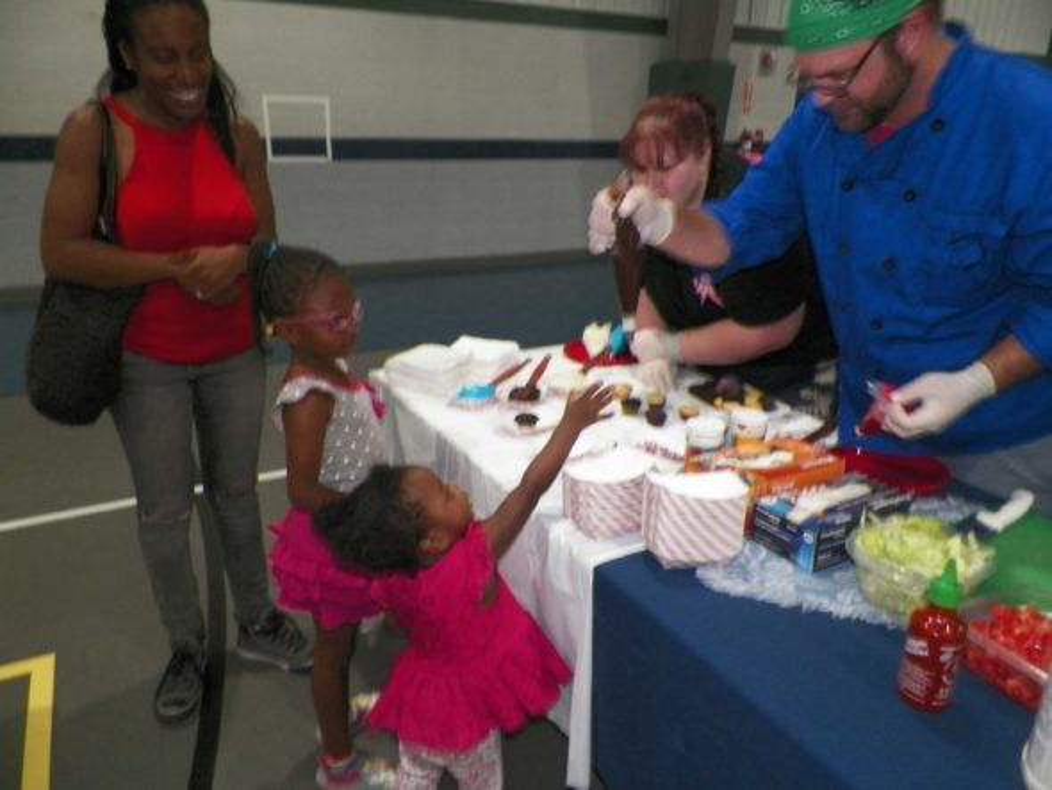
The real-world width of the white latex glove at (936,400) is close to 0.09 m.
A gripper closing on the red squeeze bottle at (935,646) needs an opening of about 0.07 m.
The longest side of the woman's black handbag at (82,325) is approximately 0.62 m.
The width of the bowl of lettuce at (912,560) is 0.20 m.
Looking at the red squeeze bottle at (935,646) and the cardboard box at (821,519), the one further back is the cardboard box.
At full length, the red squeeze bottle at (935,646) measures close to 0.20 m.
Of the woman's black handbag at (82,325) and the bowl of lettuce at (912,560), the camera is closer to the bowl of lettuce.
